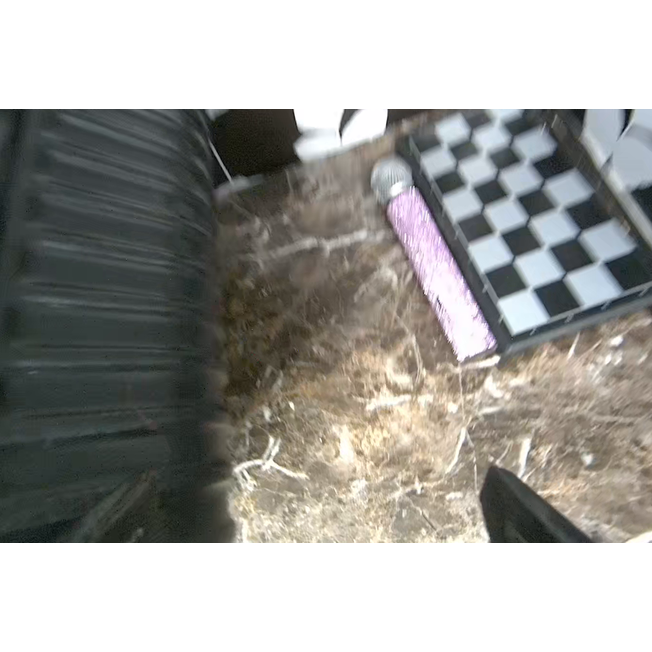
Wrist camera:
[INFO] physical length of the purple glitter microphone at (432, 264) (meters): 0.23
